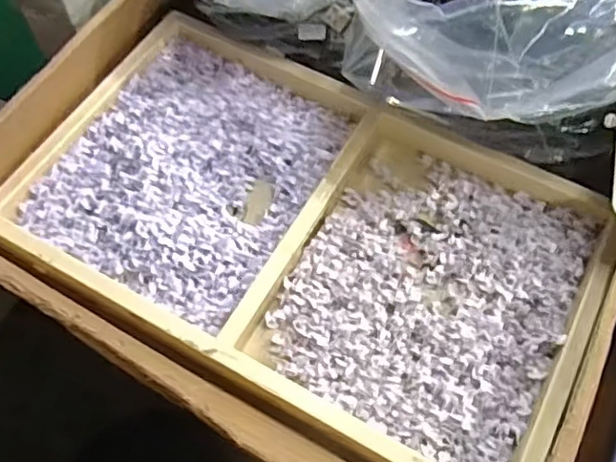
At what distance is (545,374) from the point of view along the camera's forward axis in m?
0.312

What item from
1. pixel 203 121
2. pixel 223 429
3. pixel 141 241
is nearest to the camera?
pixel 223 429

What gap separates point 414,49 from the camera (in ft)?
1.000

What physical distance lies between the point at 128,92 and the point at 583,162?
28.3 centimetres

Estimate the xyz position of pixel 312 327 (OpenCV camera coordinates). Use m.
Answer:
(0.002, 0.052, 0.325)

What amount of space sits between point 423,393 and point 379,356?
30 mm

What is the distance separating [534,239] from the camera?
1.128ft

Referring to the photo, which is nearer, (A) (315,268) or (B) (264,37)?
(A) (315,268)

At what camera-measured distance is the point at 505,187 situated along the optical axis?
37.9 centimetres

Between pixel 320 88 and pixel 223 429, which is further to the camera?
pixel 320 88

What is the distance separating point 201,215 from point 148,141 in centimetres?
5.5

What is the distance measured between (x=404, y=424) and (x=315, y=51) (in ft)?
0.785

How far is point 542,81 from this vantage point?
302mm

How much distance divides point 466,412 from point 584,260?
12.1 cm

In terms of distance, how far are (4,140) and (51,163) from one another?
1.17 inches

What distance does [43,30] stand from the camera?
0.386 metres

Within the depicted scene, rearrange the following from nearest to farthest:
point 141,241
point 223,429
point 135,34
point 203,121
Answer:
point 223,429, point 141,241, point 203,121, point 135,34

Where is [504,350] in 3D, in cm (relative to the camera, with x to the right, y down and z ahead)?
(10.4, 6.4, 32.0)

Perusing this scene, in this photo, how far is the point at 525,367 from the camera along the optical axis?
1.027ft

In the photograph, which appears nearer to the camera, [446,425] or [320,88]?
[446,425]

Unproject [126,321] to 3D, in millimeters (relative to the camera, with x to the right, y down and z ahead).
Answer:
(-96, 48, 320)

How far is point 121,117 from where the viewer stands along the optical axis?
38.1 cm

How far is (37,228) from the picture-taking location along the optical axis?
1.141ft
